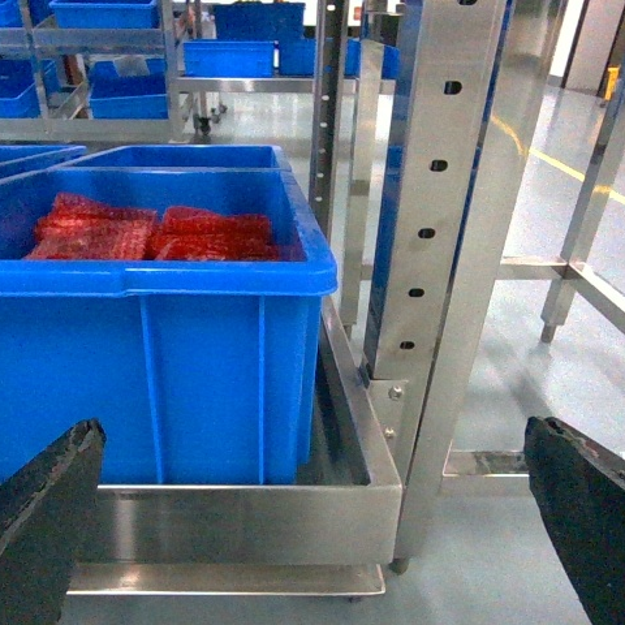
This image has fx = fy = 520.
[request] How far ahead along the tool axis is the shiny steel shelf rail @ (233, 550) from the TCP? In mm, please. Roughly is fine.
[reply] 155 mm
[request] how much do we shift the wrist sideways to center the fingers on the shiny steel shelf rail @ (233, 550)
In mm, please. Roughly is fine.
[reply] left by 32 mm
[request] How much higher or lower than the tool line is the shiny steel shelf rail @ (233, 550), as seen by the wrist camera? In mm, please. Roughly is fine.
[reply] down by 244 mm
